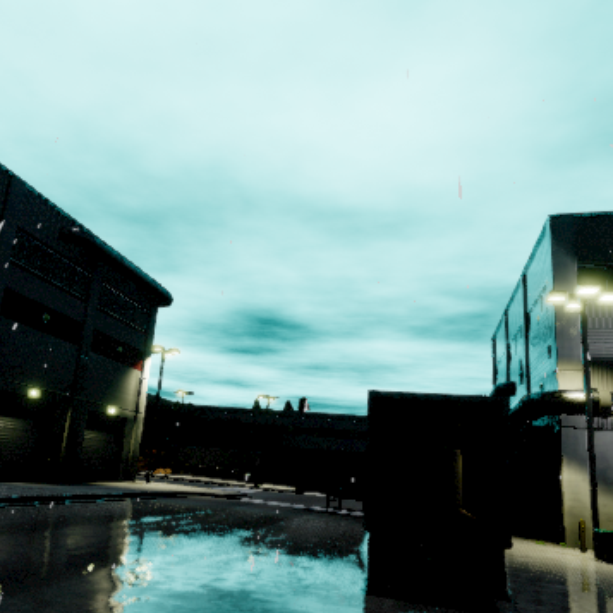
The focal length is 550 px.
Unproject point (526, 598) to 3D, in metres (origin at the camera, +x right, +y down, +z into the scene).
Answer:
(4.13, 5.71, 11.21)

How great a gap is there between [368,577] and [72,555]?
252 inches

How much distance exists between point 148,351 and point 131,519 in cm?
2236

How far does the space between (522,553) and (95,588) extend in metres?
15.7

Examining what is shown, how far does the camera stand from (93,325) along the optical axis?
107 feet

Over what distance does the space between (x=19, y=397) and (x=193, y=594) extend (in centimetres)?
2213

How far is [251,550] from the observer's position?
579 inches

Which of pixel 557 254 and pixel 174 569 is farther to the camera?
pixel 557 254

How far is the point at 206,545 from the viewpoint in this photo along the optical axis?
48.0 feet

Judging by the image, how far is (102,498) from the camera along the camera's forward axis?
24.1 meters

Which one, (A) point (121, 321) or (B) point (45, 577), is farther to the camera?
(A) point (121, 321)

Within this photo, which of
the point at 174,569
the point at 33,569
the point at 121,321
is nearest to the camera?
the point at 33,569

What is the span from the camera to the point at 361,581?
12249mm

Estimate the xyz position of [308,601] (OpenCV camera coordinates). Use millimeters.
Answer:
(-44, 5260, 9634)

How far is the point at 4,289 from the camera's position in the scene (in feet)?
82.8

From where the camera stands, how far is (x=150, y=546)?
13.2 metres

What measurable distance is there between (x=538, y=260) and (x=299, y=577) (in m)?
25.5

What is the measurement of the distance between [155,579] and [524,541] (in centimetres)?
1950

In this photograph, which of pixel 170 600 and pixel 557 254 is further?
pixel 557 254

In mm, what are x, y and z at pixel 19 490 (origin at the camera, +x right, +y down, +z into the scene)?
(-12326, 7898, 21562)

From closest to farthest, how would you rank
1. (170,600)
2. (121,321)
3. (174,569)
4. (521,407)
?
(170,600)
(174,569)
(521,407)
(121,321)

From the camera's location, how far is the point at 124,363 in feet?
120

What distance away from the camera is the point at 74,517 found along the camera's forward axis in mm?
16983
